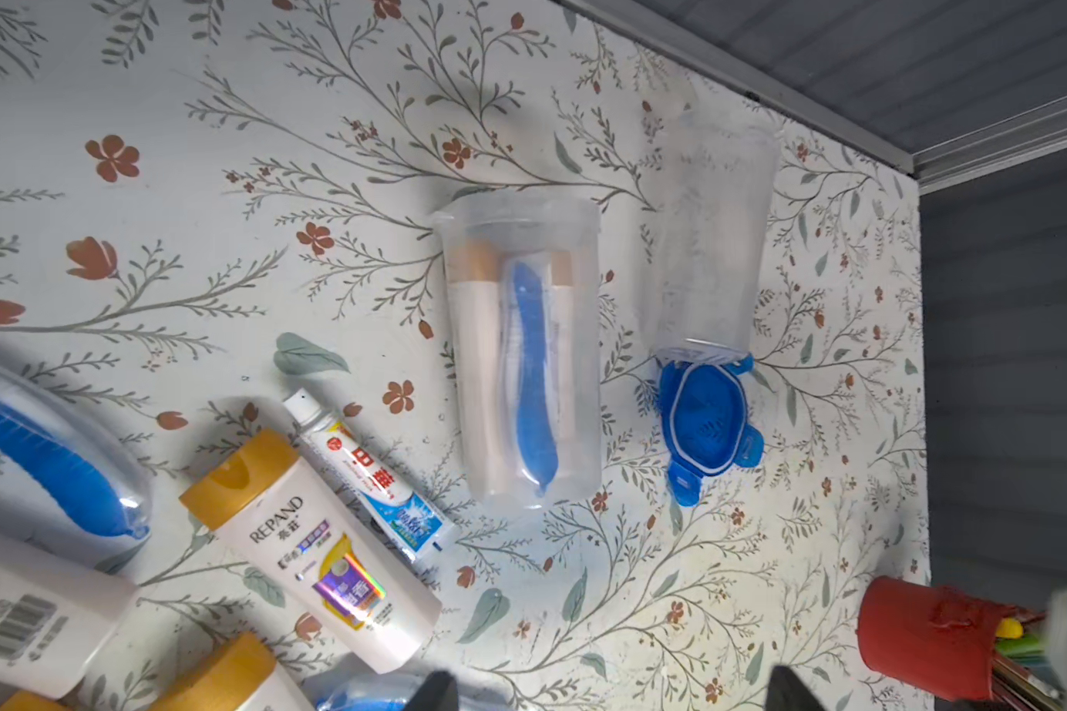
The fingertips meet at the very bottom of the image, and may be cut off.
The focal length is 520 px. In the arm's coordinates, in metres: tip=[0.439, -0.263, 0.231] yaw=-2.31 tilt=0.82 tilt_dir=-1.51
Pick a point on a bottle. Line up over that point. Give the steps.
Bottle: at (264, 501)
Spot straight below the gripper: (369, 544)
Error right in the picture ≈ -0.041 m
Error up in the picture ≈ 0.022 m
Picture right, in the arm's axes = (cos(yaw), sin(yaw)) = (cos(-2.31), sin(-2.31)) = (-0.674, -0.739)
Picture up, in the arm's axes = (-sin(yaw), cos(yaw)) = (0.739, -0.674)
Move = error right × picture right + error up × picture up = -0.041 × (-0.674, -0.739) + 0.022 × (0.739, -0.674) = (0.044, 0.015) m
Target = tip + move = (0.439, -0.263) + (0.044, 0.015) = (0.483, -0.248) m
Length of the move = √(0.044² + 0.015²) = 0.046 m
Lined up before the move (within 0.02 m)? 0.046 ≥ 0.02, so no
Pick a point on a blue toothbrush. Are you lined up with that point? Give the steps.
Blue toothbrush: at (532, 417)
Spot straight below the gripper: (369, 544)
Error right in the picture ≈ 0.067 m
Error up in the picture ≈ 0.056 m
Picture right, in the arm's axes = (cos(yaw), sin(yaw)) = (cos(-2.31), sin(-2.31)) = (-0.674, -0.739)
Picture up, in the arm's axes = (-sin(yaw), cos(yaw)) = (0.739, -0.674)
Move = error right × picture right + error up × picture up = 0.067 × (-0.674, -0.739) + 0.056 × (0.739, -0.674) = (-0.004, -0.087) m
Target = tip + move = (0.439, -0.263) + (-0.004, -0.087) = (0.435, -0.350) m
Length of the move = √((-0.004)² + (-0.087)²) = 0.087 m
Lined up (within 0.02 m)? 0.087 ≥ 0.02, so no
